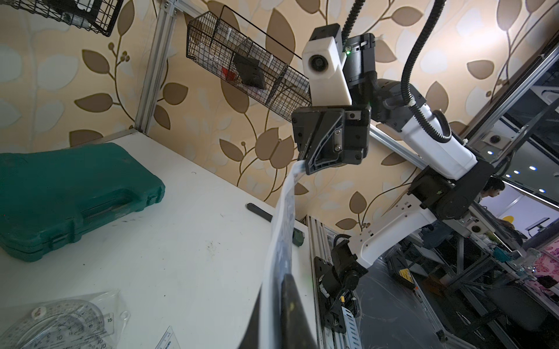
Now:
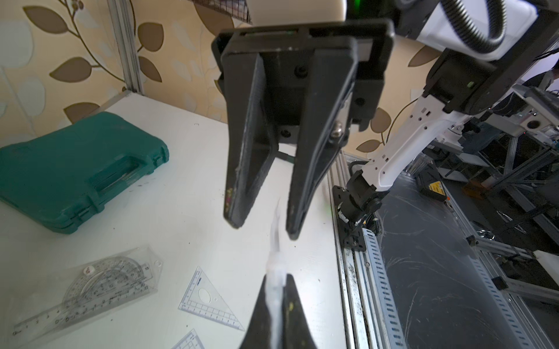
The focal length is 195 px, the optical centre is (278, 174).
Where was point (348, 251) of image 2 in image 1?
[328, 331]
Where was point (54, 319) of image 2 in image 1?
out of view
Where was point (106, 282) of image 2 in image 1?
[55, 331]
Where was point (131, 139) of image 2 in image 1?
[132, 174]
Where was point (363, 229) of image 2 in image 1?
[343, 308]
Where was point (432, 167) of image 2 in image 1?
[400, 254]
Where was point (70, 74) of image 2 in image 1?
[91, 105]
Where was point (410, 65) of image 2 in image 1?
[382, 163]
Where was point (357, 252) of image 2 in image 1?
[337, 333]
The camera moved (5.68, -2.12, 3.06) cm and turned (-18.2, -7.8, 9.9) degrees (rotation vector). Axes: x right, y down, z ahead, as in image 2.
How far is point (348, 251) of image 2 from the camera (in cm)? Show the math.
Match in image 1: (328, 331)
Lens distortion: small, but non-square pixels can throw off triangulation
Depth by eye ≈ 49.3 cm
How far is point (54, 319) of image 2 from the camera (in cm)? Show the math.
Match in image 1: out of view, so can't triangulate
Depth by eye ≈ 27.5 cm
